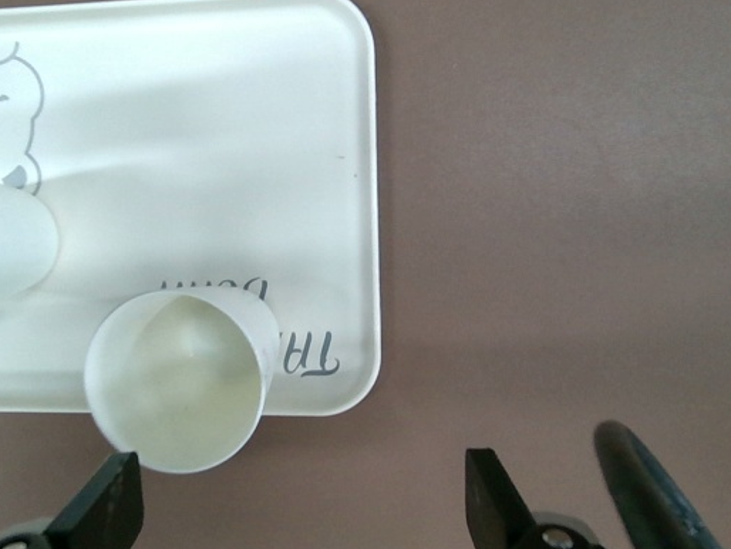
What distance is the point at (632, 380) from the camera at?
I'd say 11.6 inches.

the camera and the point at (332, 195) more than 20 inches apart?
No

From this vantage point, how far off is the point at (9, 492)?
The camera is 12.6 inches from the point at (9, 492).

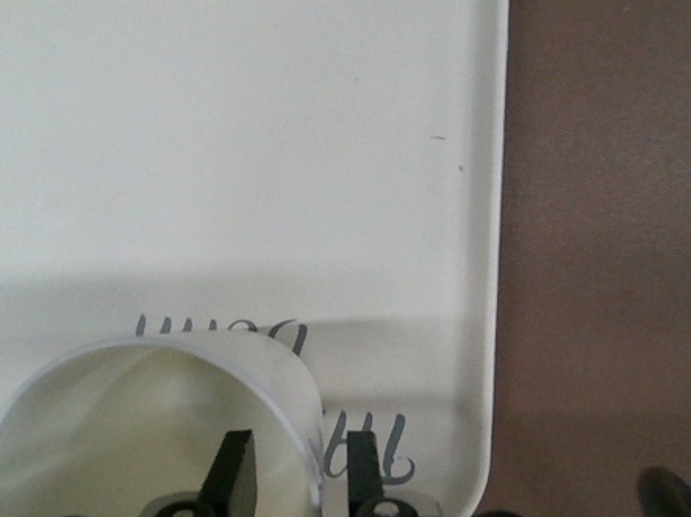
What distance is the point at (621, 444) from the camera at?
I'd say 7.9 inches.

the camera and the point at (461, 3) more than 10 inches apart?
No

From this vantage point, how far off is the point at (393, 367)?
The camera is 8.0 inches from the point at (393, 367).

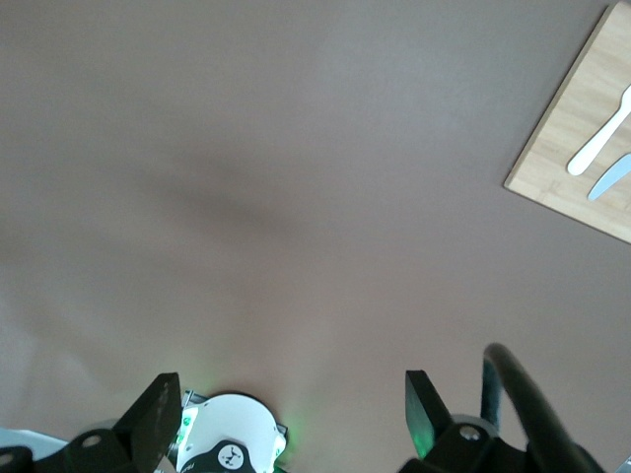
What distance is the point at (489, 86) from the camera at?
I'd say 18.9 inches.

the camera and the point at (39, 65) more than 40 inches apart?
No

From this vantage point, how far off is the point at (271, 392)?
The camera is 25.5 inches from the point at (271, 392).

